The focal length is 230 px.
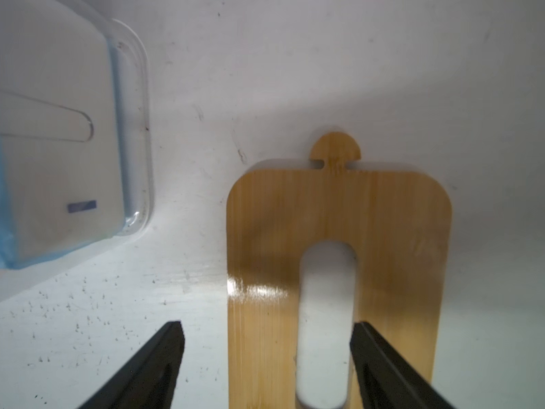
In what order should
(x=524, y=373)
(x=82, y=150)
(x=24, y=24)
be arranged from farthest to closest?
1. (x=524, y=373)
2. (x=82, y=150)
3. (x=24, y=24)

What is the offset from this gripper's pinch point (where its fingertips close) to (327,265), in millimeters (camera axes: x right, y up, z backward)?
(32, 19, -29)

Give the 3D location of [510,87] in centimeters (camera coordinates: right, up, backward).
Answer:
(10.7, 4.9, -10.6)

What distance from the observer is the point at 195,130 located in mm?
123

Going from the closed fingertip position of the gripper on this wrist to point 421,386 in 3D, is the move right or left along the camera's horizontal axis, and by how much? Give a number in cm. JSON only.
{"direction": "right", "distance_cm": 4.3}

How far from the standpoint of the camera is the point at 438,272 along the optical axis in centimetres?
11.4

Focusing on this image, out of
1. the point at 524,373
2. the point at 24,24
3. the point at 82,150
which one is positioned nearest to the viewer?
the point at 24,24

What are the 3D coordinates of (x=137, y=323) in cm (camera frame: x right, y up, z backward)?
(-8.7, -7.1, -14.5)

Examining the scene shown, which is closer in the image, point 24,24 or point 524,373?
point 24,24

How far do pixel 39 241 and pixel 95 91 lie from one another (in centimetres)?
6.9

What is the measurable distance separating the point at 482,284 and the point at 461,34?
0.112m

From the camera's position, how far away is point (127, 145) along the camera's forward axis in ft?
0.419

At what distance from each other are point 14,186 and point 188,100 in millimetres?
78

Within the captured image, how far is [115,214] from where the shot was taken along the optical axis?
0.399 ft

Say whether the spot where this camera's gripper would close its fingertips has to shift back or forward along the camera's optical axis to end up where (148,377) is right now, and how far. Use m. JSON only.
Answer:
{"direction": "back", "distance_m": 0.024}

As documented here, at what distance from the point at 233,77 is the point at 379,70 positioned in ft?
0.233

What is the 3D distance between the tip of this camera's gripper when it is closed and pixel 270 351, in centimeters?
4.5

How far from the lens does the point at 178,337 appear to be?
0.093 m

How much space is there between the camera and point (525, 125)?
0.107 m

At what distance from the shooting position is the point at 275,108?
0.384 ft

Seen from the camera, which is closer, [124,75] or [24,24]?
[24,24]

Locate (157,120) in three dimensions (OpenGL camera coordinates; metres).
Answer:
(-0.064, 0.043, -0.124)

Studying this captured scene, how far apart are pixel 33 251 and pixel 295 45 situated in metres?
0.138

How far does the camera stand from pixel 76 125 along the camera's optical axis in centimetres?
10.0

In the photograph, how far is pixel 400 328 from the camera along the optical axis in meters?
0.120

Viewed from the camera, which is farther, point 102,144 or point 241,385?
point 241,385

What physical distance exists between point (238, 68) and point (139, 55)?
5.5 cm
